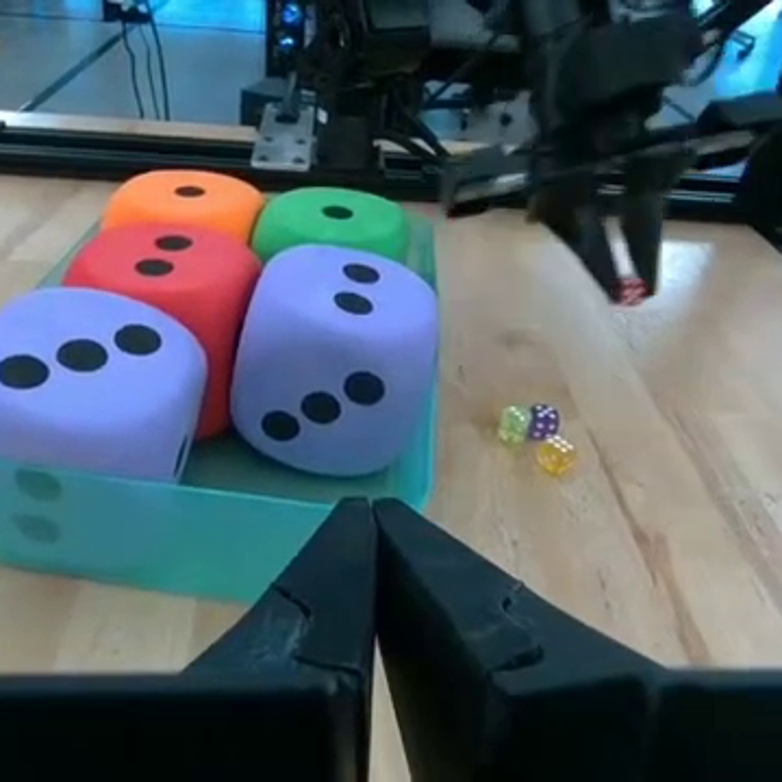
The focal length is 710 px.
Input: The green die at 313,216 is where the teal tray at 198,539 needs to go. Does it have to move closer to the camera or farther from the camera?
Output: farther
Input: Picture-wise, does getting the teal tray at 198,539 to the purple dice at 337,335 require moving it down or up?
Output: up
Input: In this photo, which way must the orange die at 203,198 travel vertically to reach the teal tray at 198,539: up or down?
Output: down
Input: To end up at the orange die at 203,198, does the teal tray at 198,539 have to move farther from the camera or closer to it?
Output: farther
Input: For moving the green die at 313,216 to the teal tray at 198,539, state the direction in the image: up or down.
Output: down
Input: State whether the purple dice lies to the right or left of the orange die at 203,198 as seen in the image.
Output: right
